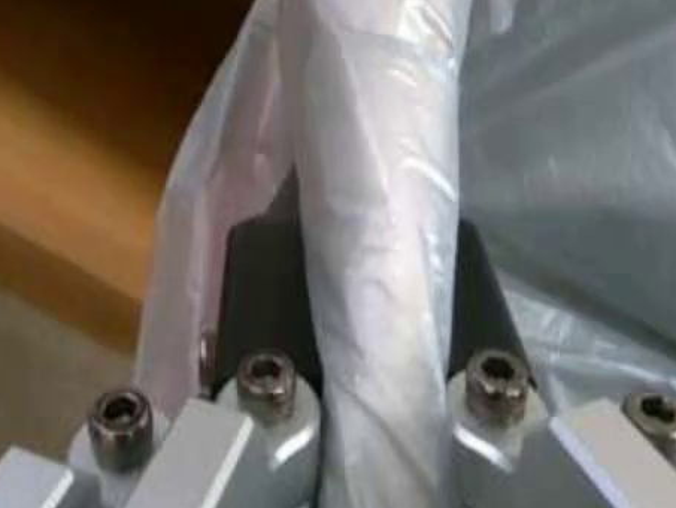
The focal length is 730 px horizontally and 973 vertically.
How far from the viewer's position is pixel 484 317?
11.1cm

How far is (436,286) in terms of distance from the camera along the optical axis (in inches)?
4.07

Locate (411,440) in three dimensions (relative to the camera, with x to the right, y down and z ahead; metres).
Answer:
(0.009, 0.018, 0.096)

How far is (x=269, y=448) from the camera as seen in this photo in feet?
0.31

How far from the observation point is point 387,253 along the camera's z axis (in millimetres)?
102

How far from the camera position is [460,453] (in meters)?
0.10

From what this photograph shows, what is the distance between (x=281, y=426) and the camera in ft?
0.31

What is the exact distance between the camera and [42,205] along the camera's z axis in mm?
442

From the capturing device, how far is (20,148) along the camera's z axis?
446 millimetres

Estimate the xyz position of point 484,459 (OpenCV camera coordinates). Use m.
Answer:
(0.018, 0.019, 0.094)

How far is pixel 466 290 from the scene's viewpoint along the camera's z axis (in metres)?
0.12

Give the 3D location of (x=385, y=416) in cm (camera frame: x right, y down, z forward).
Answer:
(0.6, 1.6, 9.6)
